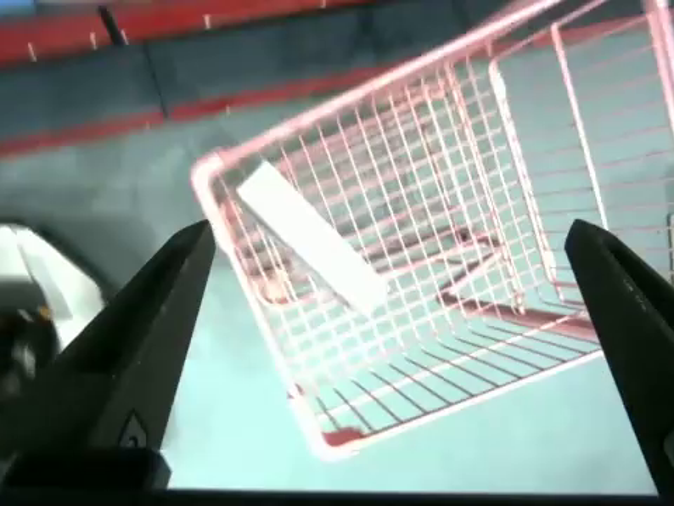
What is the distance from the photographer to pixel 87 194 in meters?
0.981

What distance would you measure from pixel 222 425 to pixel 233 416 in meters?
0.034

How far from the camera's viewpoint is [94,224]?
0.997 meters

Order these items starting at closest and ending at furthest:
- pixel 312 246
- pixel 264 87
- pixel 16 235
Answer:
pixel 312 246
pixel 16 235
pixel 264 87

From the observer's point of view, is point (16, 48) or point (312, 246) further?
point (16, 48)

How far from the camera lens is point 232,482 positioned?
1.179m

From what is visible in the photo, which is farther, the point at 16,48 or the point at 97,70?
the point at 97,70

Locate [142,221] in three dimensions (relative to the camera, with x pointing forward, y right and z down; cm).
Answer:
(101.3, -42.3, -6.7)

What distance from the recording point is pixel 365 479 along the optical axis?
123.4cm

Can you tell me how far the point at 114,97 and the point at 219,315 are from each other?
51.3 cm

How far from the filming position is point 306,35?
0.972 meters

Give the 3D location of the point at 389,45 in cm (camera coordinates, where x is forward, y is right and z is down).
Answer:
(101.0, 11.4, -45.3)

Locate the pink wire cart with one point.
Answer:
(468,253)

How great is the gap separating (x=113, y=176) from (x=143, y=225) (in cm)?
11.8

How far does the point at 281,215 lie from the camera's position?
463 mm

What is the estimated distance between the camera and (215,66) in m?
0.954

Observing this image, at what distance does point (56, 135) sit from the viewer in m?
0.935

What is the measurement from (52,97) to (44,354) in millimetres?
497
